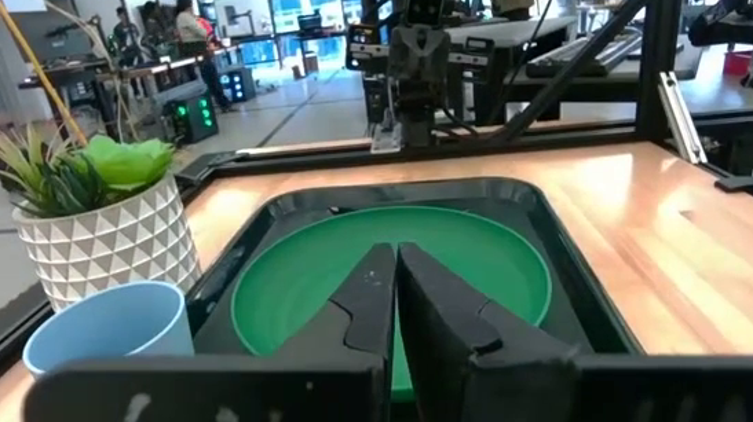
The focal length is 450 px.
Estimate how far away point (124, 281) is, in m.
0.367
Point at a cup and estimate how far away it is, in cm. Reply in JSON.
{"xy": [127, 320], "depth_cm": 27.3}
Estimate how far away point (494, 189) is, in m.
0.576
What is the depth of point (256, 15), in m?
5.424
